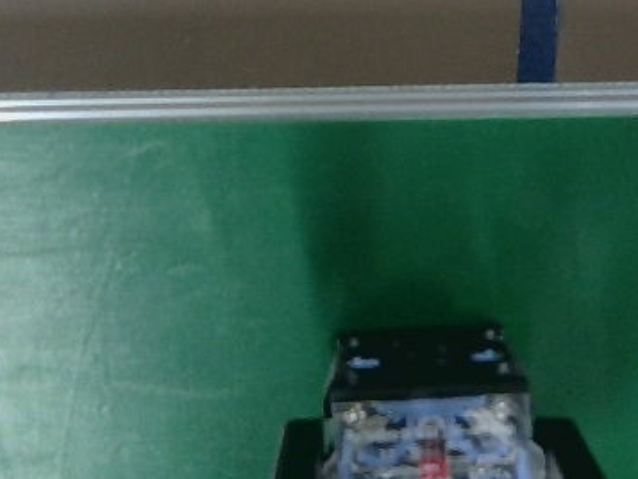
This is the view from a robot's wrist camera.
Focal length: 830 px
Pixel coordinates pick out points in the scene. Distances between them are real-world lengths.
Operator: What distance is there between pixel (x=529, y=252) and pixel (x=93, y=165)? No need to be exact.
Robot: It's about 8 centimetres.
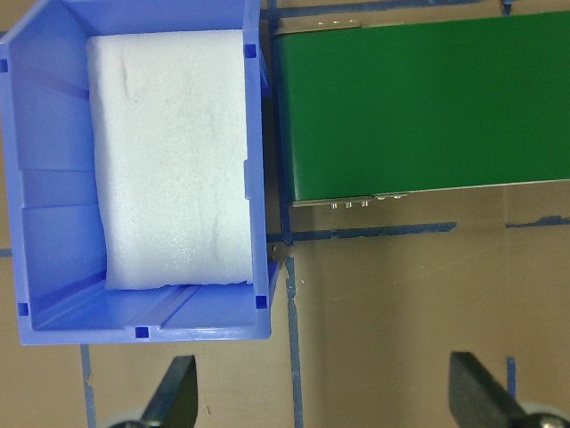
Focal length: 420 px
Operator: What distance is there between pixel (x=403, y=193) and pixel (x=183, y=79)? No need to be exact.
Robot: It's about 25 centimetres.
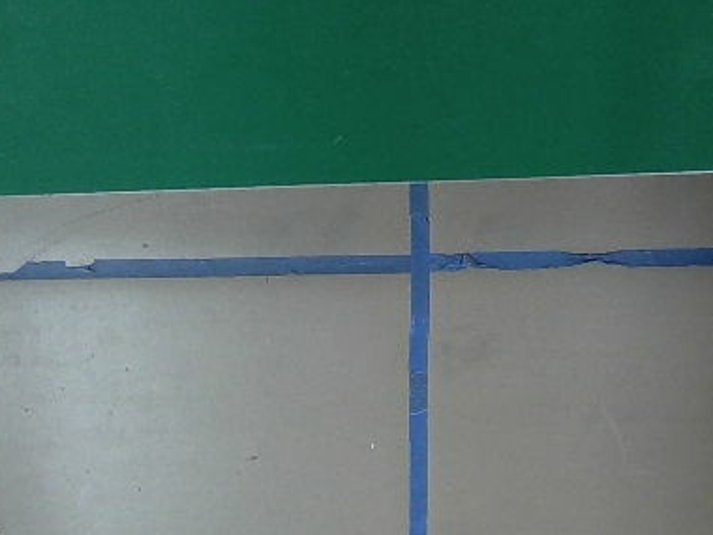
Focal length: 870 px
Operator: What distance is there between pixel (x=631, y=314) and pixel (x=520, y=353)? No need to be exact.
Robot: It's about 6 centimetres.
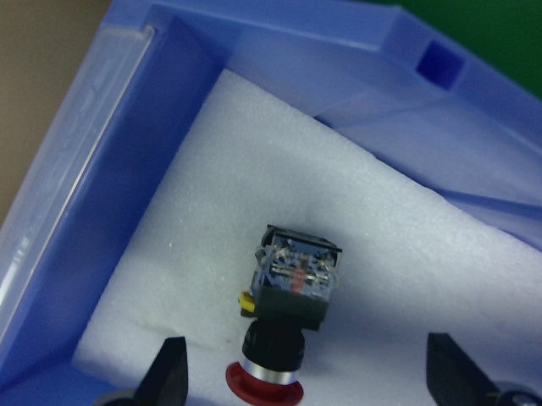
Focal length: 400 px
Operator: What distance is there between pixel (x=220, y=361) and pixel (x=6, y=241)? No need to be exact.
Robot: It's about 11 centimetres.
